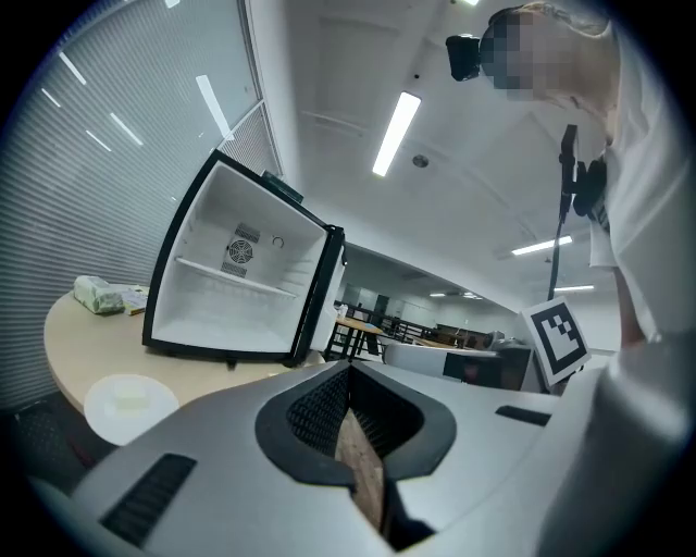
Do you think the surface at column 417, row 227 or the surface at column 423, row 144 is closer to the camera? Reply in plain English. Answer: The surface at column 417, row 227 and the surface at column 423, row 144 differ in depth, and the closer of them is the surface at column 423, row 144.
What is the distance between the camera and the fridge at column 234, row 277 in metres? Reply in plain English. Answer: The range from the camera to the fridge at column 234, row 277 is 0.38 m.
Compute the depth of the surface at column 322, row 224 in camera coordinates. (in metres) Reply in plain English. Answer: The camera depth at the surface at column 322, row 224 is 0.51 m.
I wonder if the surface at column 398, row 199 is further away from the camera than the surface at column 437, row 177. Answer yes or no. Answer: Yes
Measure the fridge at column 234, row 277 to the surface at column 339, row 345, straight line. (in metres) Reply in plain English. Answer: The vector from the fridge at column 234, row 277 to the surface at column 339, row 345 has a length of 2.77 m.
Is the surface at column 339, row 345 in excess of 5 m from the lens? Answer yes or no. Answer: No
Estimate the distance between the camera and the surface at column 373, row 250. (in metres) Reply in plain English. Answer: The distance between the lens and the surface at column 373, row 250 is 3.15 m.
